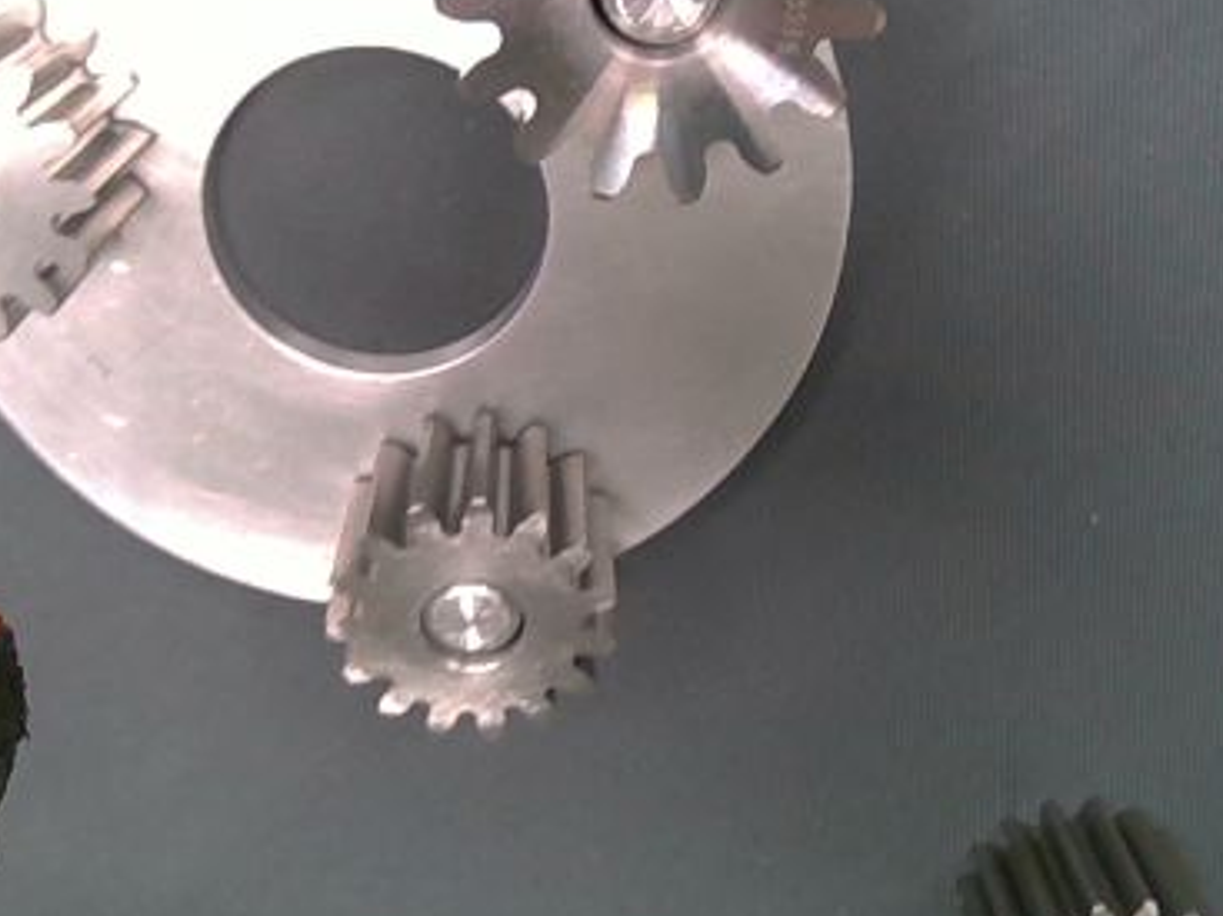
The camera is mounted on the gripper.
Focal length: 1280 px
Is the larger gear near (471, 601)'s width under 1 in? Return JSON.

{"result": false}

